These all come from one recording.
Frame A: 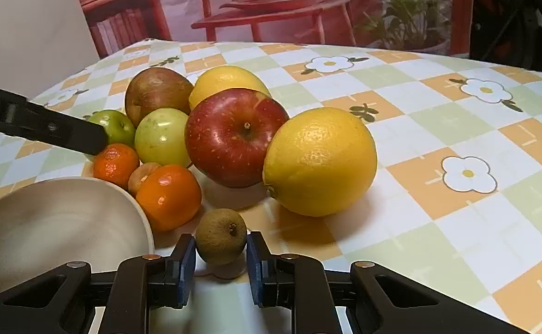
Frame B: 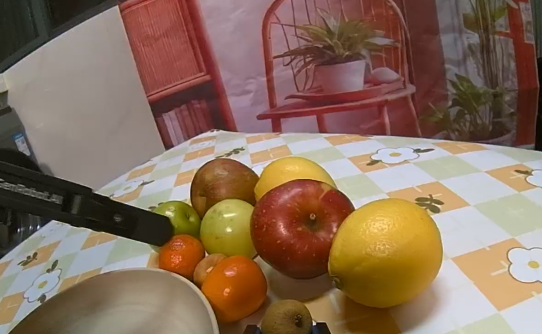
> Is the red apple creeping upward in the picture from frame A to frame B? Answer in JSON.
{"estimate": "no"}
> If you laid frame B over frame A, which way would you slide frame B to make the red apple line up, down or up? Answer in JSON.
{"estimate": "up"}
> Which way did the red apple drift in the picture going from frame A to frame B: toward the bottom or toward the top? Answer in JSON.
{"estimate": "toward the bottom"}
